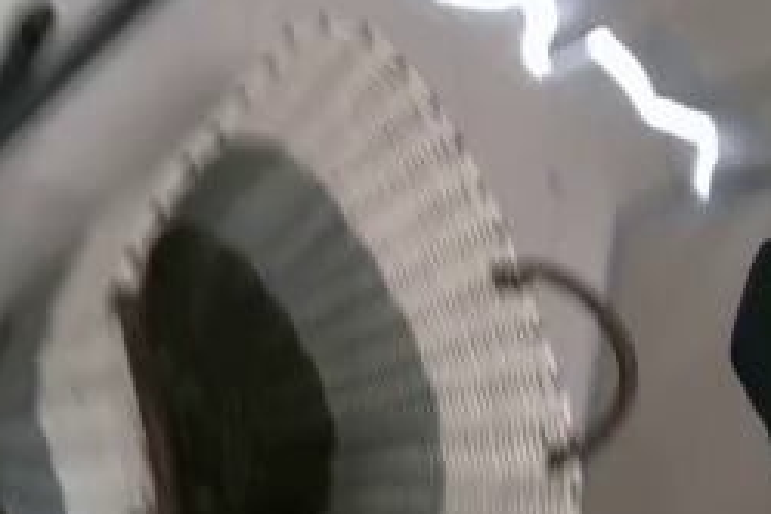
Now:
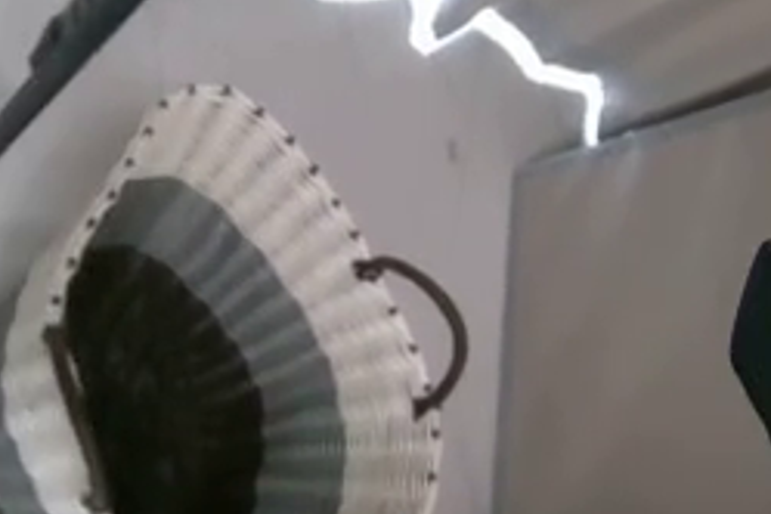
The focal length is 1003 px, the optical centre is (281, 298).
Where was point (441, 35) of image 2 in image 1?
[553, 53]
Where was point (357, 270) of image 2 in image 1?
[496, 277]
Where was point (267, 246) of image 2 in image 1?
[377, 239]
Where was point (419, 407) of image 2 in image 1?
[555, 457]
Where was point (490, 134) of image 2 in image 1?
[593, 170]
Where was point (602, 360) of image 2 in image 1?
[707, 435]
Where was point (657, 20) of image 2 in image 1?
out of view
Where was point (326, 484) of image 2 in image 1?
out of view
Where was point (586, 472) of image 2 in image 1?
out of view
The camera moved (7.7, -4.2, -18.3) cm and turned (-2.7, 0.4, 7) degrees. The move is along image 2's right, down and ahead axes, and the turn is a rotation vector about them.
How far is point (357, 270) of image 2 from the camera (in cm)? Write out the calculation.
In image 1: (496, 277)
Lens distortion: small
Without the rotation = (496, 277) rotated by (2.7, -0.4, -7) degrees = (482, 204)
Shift in x = 482 - 357 = 125 px
Pixels from centre = 482 - 281 = 201 px
Depth = (focal length · move right - pixels from centre · move ahead) / shift = (1003 · 7.7 - 201 · (-18.3)) / 125 = (7723.1 - (-3678.3)) / 125 = 11401.4 / 125 = 91.2 cm
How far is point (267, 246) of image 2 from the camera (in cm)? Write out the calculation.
In image 1: (377, 239)
Lens distortion: small
Without the rotation = (377, 239) rotated by (2.7, -0.4, -7) degrees = (360, 181)
Shift in x = 360 - 267 = 93 px
Pixels from centre = 360 - 281 = 79 px
Depth = (focal length · move right - pixels from centre · move ahead) / shift = (1003 · 7.7 - 79 · (-18.3)) / 93 = (7723.1 - (-1445.7)) / 93 = 9168.8 / 93 = 98.6 cm
